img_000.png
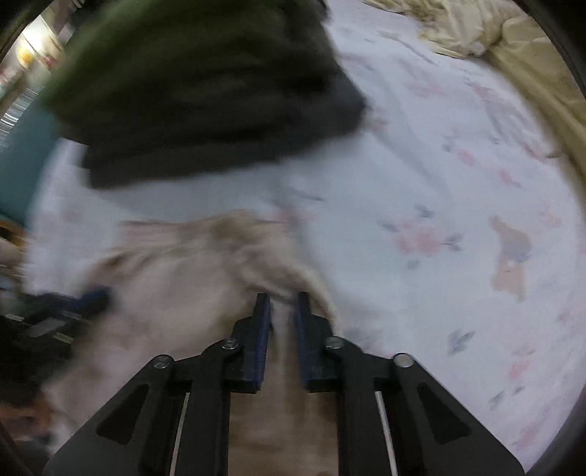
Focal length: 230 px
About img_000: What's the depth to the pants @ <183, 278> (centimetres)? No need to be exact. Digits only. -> 13
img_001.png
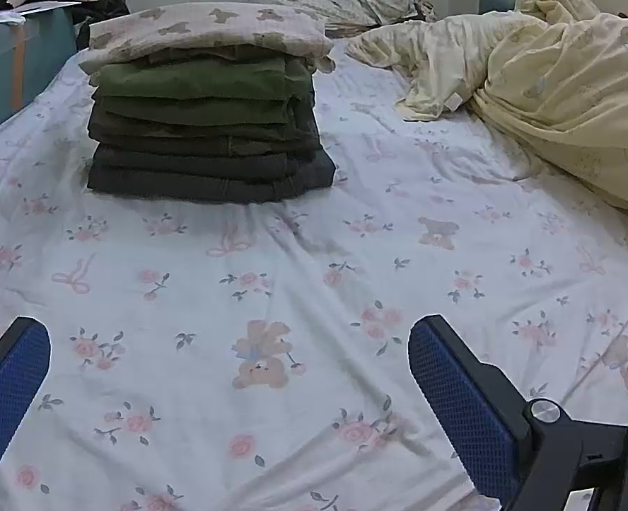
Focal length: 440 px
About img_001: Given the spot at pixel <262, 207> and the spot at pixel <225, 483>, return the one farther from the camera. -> spot at pixel <262, 207>
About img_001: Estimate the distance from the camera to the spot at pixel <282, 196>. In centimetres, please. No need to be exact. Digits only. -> 55
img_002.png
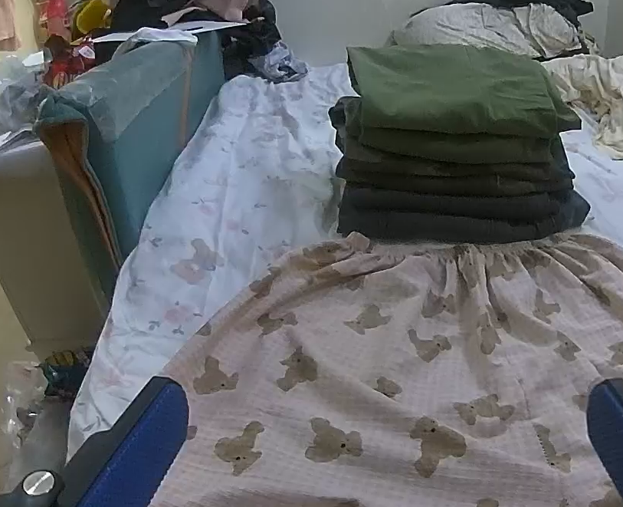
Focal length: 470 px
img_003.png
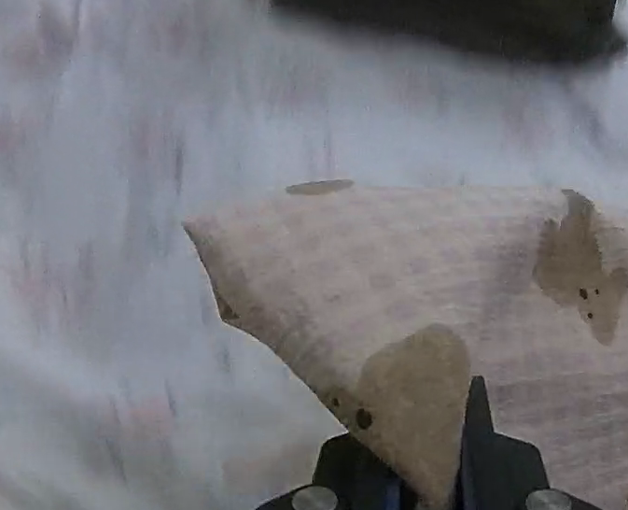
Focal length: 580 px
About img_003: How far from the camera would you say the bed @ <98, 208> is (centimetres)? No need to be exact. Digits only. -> 31
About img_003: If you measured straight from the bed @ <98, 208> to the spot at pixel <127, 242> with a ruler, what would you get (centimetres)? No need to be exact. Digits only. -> 3
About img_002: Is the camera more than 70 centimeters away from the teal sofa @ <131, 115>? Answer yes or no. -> no
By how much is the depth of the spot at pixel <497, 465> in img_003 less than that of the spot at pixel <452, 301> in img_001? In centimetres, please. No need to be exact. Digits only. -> 33
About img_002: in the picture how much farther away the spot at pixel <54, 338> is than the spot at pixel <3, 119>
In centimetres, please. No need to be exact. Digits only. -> 17
